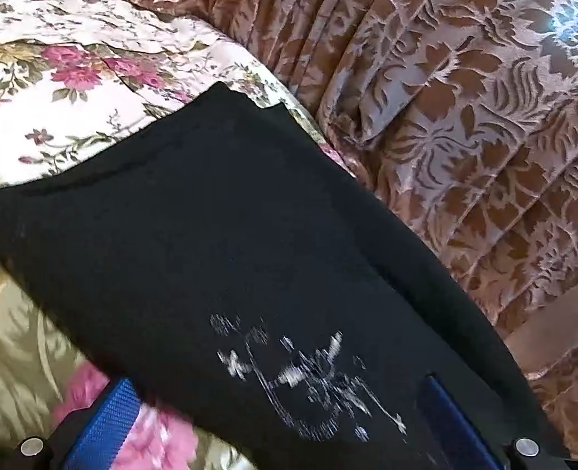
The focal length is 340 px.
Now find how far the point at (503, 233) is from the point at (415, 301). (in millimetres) It comes to 298 millimetres.
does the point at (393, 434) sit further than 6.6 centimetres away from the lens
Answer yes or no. Yes
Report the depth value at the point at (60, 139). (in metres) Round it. Depth: 0.16 metres.
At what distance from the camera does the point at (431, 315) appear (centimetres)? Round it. It's roughly 28 centimetres from the lens.
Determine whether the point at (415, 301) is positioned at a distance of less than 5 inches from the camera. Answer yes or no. No
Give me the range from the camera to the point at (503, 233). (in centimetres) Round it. It's 46 centimetres away.
